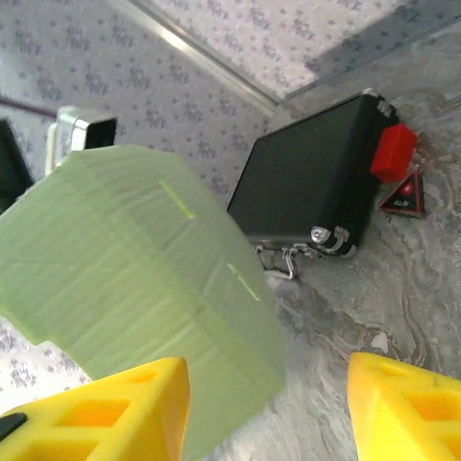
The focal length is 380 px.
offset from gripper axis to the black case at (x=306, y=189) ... 2.1 in right and 3.2 in down
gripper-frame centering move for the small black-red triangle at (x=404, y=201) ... 6.0 in right and 2.8 in down
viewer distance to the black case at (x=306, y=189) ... 18.5 in
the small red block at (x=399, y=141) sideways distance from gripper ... 6.1 in right
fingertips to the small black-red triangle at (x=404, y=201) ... 14.0 in
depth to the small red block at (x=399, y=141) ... 16.9 in
